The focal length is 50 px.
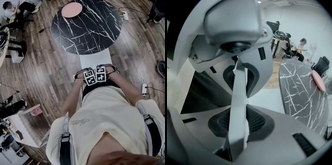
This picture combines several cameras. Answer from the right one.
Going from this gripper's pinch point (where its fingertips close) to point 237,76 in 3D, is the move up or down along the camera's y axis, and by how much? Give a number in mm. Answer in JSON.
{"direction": "up", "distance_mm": 63}

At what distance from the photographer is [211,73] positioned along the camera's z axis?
0.241 feet

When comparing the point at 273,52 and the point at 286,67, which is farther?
the point at 273,52

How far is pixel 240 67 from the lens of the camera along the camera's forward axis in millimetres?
90

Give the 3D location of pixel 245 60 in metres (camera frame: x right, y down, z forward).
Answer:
(-0.005, -0.033, 0.068)

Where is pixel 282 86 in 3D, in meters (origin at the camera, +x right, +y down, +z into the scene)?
(0.171, 0.019, 0.235)

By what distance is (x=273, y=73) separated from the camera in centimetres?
126.3

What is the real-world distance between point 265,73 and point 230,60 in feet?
0.207

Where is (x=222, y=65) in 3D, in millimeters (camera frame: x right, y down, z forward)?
(-42, -28, 69)

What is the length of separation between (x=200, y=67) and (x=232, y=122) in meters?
0.102

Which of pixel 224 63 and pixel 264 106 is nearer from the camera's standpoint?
pixel 224 63

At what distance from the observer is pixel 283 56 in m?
1.818

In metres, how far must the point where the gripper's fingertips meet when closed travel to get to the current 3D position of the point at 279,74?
0.286

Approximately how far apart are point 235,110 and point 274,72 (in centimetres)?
145.3

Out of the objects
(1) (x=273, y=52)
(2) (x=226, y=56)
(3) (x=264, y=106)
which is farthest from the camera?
(1) (x=273, y=52)

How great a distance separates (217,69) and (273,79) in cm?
124.6

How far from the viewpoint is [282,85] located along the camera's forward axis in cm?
23.6

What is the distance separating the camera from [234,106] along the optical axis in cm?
6.2

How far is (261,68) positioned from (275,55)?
8.002 feet

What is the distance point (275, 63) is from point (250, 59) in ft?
5.822

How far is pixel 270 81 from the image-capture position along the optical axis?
3.655ft

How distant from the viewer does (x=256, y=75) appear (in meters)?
0.089

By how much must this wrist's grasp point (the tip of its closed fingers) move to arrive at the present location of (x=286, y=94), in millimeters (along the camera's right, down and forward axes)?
(204, 7, 105)

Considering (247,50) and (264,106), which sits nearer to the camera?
(247,50)

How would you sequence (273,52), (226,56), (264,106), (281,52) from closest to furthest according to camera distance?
(226,56), (264,106), (273,52), (281,52)

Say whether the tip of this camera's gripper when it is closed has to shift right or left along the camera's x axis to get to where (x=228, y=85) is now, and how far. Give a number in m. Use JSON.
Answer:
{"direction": "left", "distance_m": 0.021}

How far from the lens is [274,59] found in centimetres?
165.0
